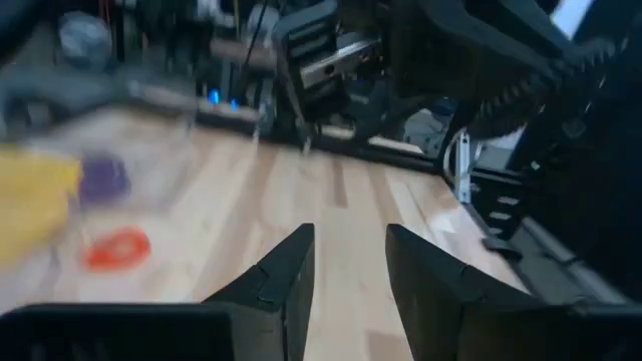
1. In three-dimensional space, how far apart are point (362, 292) and point (23, 216), in cm? No need to be exact.
33
2. What's the range from the camera to point (23, 216), in cm? No need to be exact.
28
3. Please determine whether point (349, 265) is closer to the camera than point (221, 136).
Yes.
